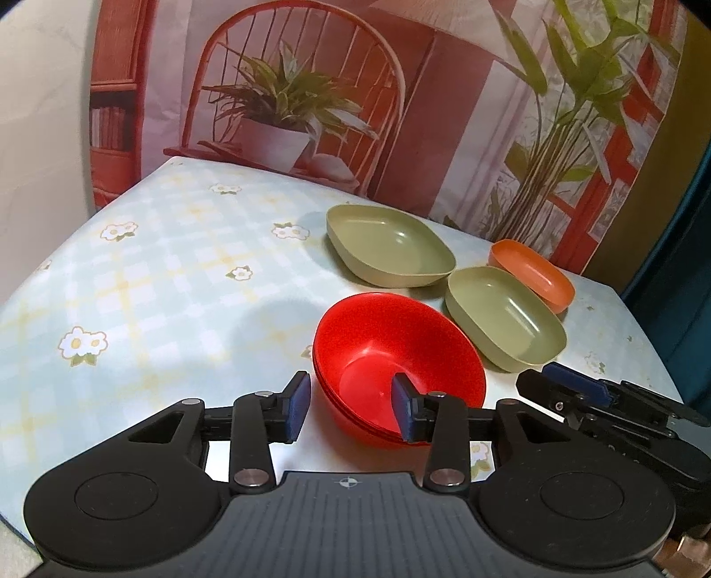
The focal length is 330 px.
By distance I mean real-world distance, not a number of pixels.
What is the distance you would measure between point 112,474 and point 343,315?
0.170 meters

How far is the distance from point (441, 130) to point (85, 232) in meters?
0.552

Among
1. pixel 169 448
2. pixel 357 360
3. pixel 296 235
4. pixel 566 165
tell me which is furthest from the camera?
pixel 566 165

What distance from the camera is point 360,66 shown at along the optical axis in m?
0.454

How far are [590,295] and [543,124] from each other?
0.332 metres

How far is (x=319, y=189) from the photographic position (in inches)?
19.72

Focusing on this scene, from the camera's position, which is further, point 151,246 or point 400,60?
point 400,60

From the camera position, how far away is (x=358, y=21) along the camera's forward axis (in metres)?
0.401

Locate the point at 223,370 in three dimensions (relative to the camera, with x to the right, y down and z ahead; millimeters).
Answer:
(-88, 49, 220)

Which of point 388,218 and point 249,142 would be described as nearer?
point 388,218

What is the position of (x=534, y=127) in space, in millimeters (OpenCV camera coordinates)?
(330, -308, 468)

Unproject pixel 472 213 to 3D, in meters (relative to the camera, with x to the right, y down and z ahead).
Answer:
(0.236, -0.168, 0.596)

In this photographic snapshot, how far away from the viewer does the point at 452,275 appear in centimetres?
33.7

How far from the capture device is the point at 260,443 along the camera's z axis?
0.073m

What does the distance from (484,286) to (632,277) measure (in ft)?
2.219

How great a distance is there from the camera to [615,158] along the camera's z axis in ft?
1.495

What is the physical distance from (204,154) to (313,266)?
437mm

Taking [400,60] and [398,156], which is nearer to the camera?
[400,60]

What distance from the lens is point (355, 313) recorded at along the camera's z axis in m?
0.217

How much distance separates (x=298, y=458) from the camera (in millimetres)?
187

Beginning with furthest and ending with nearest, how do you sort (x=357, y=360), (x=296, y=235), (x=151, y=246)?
(x=296, y=235) → (x=151, y=246) → (x=357, y=360)

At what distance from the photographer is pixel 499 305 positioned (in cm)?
36.5

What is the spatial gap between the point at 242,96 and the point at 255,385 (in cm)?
53.0
